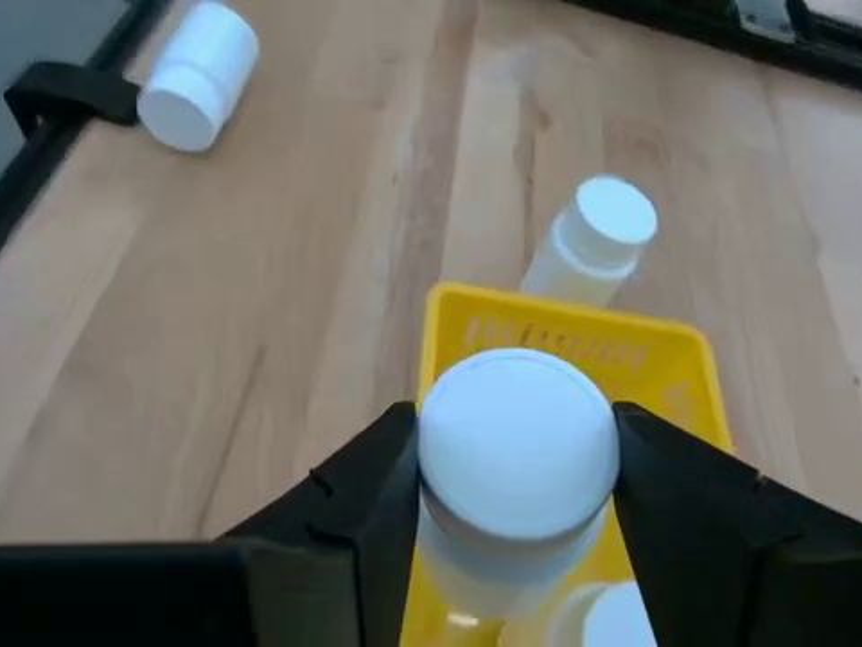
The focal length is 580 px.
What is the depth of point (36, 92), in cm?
28.0
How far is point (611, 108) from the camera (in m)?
0.394
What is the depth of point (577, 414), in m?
0.100
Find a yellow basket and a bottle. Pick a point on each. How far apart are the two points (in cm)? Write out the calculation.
Yellow basket: pixel (642, 356), depth: about 23.4 cm
Bottle: pixel (602, 230), depth: about 22.8 cm
Gap across the image: about 5.3 cm
Depth gap = 23.4 - 22.8 = 0.6 cm
Total distance = sqrt(gap across the image^2 + depth gap^2) = sqrt(5.3^2 + 0.6^2) = 5.3 cm
